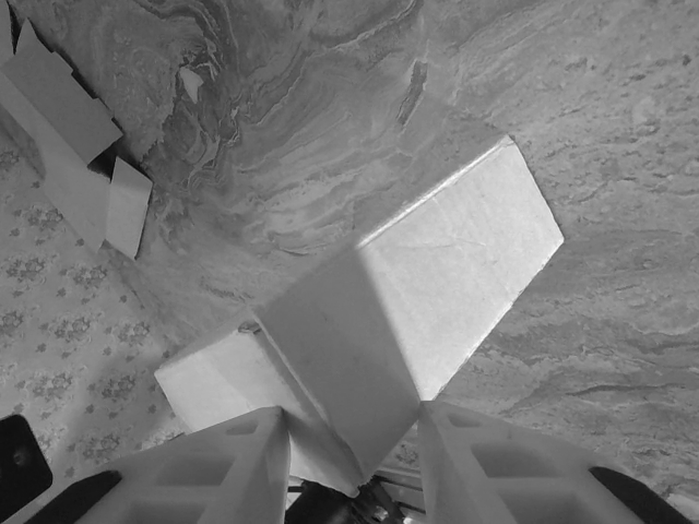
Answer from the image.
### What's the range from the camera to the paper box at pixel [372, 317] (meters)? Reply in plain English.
The paper box at pixel [372, 317] is at a depth of 0.095 m.

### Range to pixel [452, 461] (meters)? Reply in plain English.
Seen from the camera, pixel [452, 461] lies at a depth of 0.066 m.

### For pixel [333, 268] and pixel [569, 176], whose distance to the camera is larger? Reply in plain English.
Looking at pixel [333, 268] and pixel [569, 176], the one further back is pixel [569, 176].

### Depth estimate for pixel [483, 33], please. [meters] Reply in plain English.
The estimated depth of pixel [483, 33] from the camera is 0.122 m.

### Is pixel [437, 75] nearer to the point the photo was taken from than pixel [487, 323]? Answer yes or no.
No.

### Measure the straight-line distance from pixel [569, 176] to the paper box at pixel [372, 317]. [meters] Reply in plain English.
From pixel [569, 176] to the paper box at pixel [372, 317] it is 0.079 m.

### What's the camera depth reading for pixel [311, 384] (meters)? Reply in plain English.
The camera sees pixel [311, 384] at a depth of 0.084 m.

